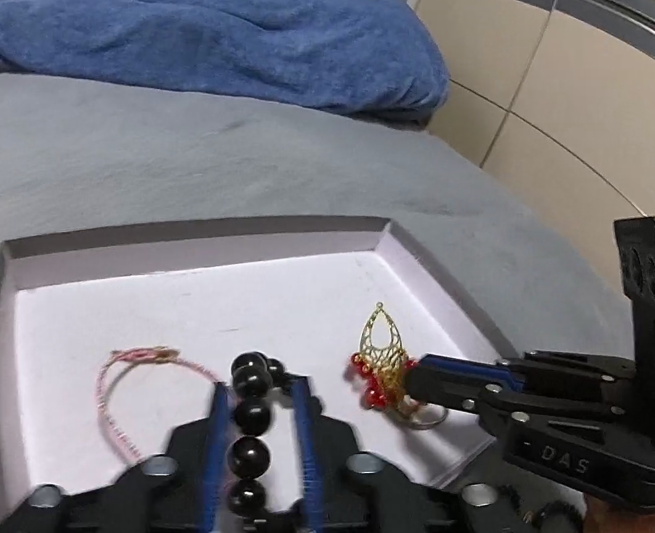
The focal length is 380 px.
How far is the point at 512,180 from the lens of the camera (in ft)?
4.426

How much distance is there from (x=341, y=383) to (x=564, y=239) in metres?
0.711

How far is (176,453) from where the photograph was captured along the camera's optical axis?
0.077 meters

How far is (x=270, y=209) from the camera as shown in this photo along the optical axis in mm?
344

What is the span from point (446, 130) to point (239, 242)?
161.0cm

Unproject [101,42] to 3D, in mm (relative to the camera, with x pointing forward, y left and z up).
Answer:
(566, 424, 468)

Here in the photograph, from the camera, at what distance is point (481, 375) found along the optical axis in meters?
0.164

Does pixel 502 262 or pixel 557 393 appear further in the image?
pixel 502 262

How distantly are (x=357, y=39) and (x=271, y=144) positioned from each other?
530 mm

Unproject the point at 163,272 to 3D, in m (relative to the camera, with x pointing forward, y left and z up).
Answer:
(0.220, 0.101, -0.003)

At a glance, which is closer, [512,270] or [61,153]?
[61,153]

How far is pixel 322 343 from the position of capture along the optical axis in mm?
228

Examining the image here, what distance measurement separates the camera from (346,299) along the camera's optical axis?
270 mm

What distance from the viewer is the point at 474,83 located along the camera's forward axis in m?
1.436

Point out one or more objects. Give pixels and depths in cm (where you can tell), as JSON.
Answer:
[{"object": "shallow white rectangular tray", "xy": [196, 262], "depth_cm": 23.3}, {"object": "thin pink cord bracelet", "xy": [134, 386]}, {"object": "blue fleece blanket", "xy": [171, 34], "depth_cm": 63.1}, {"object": "black round-bead bracelet", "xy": [253, 451]}]

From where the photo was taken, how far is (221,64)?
2.326 ft

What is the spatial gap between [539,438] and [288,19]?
97.4cm

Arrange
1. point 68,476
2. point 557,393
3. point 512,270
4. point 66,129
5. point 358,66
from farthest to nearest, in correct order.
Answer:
point 358,66
point 512,270
point 66,129
point 557,393
point 68,476
